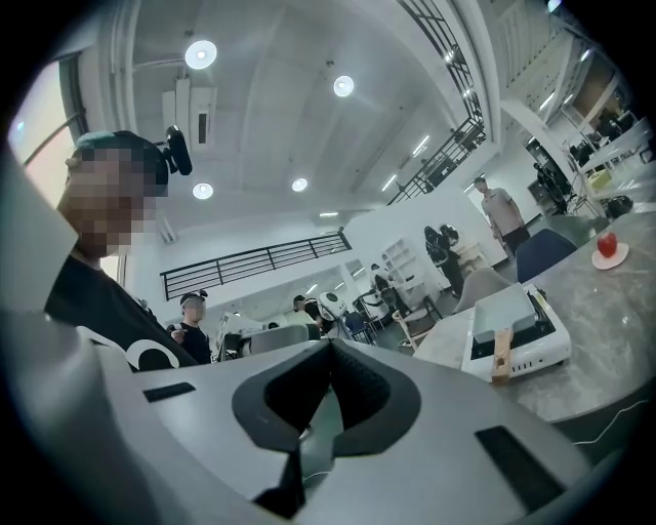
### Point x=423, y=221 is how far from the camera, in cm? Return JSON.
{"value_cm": 361}

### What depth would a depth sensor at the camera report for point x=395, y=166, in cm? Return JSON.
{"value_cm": 663}

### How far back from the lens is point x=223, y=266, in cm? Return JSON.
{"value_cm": 374}

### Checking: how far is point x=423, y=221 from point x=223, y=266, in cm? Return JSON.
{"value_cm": 547}

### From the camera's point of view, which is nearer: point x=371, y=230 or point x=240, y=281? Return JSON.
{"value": "point x=240, y=281"}

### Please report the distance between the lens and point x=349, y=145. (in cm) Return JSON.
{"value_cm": 491}

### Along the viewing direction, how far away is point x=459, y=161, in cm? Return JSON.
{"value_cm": 353}

